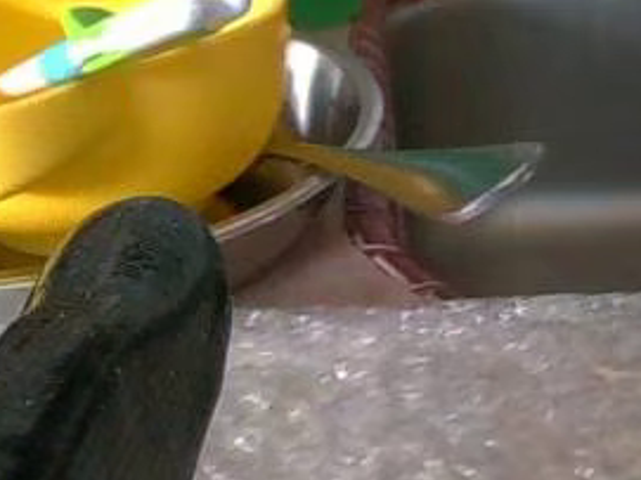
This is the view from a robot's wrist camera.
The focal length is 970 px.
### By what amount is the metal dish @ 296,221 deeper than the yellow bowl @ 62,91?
3.0 centimetres.

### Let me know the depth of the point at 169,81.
21.3 centimetres.

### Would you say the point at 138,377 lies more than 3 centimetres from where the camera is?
Yes.

